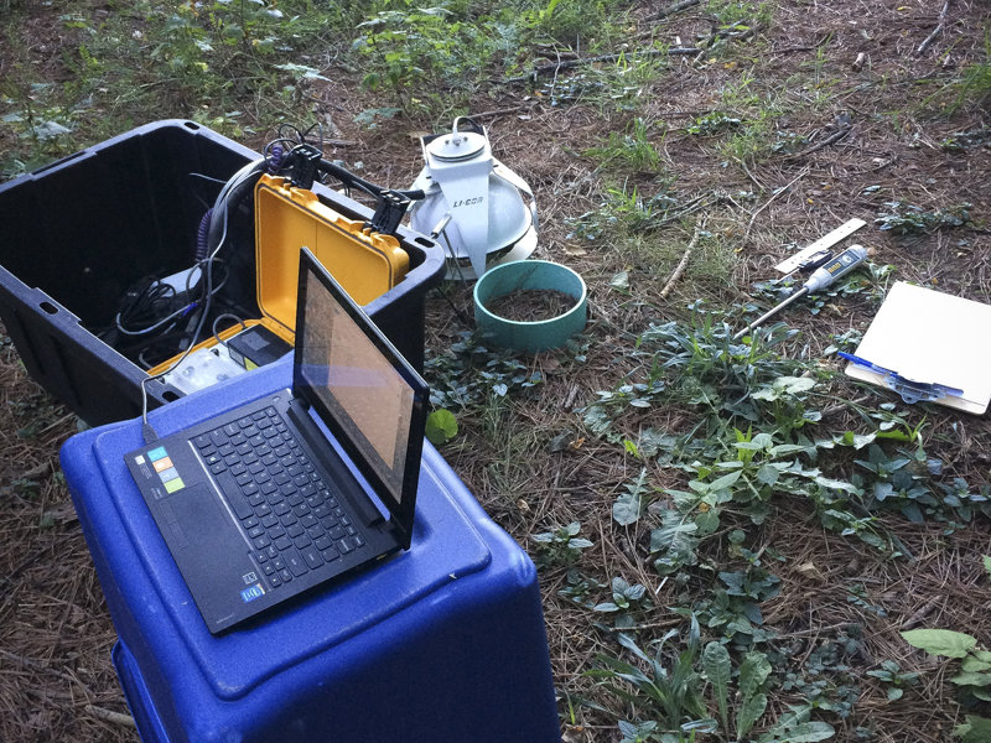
nearest pick (the white handled tool near <815, 282>, the laptop keyboard):
the laptop keyboard
camera depth of the blue pen near <904, 383>:
1.69 m
the black laptop camera distance:
1.20 m
